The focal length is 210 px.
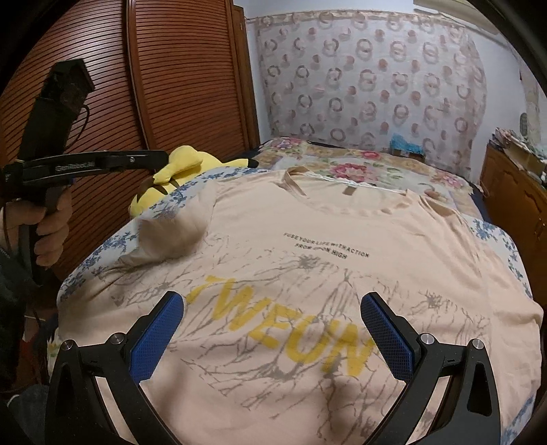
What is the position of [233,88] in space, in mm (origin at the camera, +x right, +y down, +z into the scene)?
(-241, -891, 1066)

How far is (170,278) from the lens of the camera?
0.796ft

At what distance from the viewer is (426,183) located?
0.903 m

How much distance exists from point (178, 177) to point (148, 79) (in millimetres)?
523

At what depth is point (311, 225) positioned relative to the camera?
0.964 ft

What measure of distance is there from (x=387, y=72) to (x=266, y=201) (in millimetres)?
1871

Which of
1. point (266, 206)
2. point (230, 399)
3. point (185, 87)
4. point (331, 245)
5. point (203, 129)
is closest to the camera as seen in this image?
point (230, 399)

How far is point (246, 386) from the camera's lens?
14.0cm

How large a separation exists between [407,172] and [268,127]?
5.313 feet

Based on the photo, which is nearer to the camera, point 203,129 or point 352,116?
point 203,129

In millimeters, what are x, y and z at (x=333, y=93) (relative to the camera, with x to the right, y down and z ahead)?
(567, -1297, 1590)

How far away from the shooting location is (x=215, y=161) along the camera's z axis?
2.555 ft

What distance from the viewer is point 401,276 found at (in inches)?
8.01

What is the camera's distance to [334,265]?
0.759ft

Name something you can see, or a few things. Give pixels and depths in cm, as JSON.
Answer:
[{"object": "brown slatted wardrobe", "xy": [171, 86], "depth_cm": 72.9}]

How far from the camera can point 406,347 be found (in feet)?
0.197

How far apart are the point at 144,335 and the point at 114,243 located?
346 millimetres

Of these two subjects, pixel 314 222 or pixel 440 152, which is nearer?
pixel 314 222
